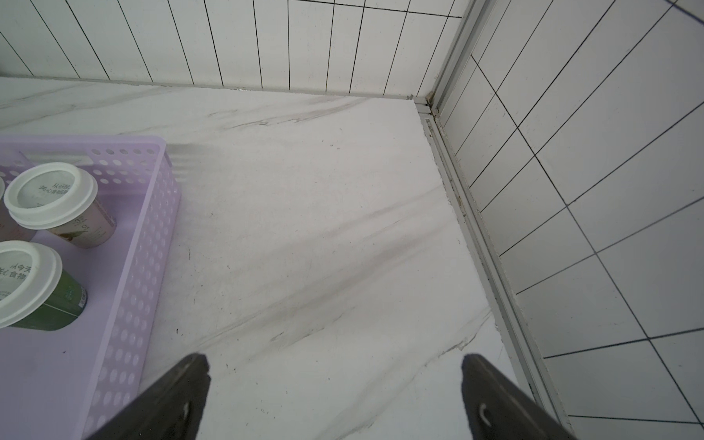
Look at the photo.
(1) Give me the range from the camera to the surface at 47,148.
Solution: 26.8 centimeters.
(2) How far is the surface at 522,377 from the surface at 410,177?
Solution: 29.1 centimeters.
(3) How far is the surface at 410,177 from me, looking through this camera?
Solution: 44.8 centimeters.
(4) How far does the surface at 209,156 lie from the point of view of this shot?
Solution: 39.9 centimeters.
(5) farther from camera: the surface at 522,377 than the surface at 517,26? Reply YES or NO.
Solution: NO.
(6) Work out how far the surface at 88,57 is from the camera's viewpoint.
Solution: 45.4 centimeters.
